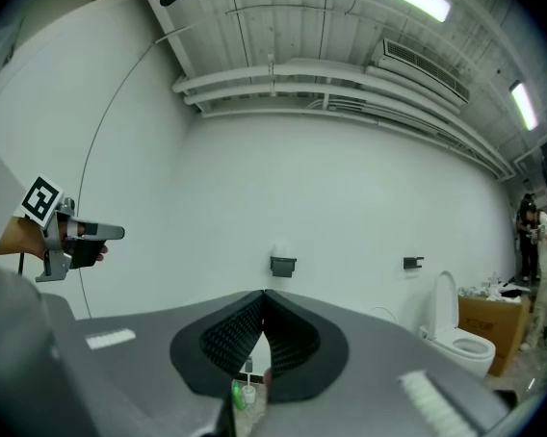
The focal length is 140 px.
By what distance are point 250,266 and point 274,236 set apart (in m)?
0.32

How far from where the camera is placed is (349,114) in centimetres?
142.2

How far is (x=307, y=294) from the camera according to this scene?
110.3 cm

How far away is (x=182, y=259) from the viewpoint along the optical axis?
1.20 m

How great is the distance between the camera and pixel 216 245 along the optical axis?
1.22 m

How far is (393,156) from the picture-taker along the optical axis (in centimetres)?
137.1

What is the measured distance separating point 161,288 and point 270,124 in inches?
83.98

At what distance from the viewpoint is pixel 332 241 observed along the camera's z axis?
119.4 centimetres

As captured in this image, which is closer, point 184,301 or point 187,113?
point 184,301

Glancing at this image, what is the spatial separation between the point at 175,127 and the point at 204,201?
3.392ft

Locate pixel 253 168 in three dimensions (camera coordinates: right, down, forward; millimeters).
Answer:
(-193, -493, 1389)

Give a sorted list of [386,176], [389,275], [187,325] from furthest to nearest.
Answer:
[386,176], [389,275], [187,325]

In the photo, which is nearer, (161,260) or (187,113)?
(161,260)

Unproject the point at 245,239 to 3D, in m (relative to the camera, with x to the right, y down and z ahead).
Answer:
(-0.244, 0.179, 1.225)

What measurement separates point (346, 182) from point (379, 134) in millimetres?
955

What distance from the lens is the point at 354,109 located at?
1.41 metres

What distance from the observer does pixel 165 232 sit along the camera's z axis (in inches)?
50.16
